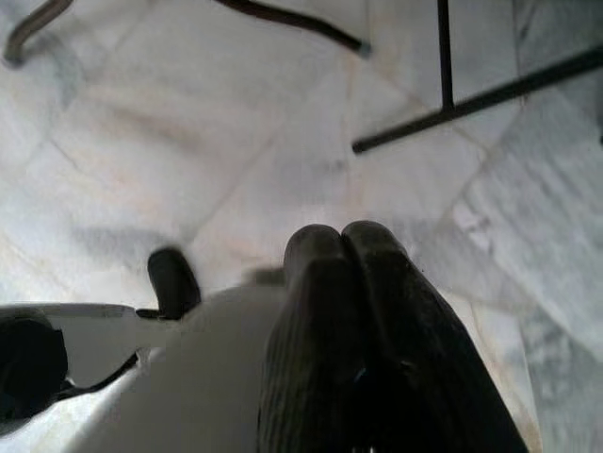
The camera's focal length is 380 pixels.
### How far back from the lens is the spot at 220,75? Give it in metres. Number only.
0.620

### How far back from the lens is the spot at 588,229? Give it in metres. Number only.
0.642

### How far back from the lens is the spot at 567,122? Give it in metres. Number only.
0.644

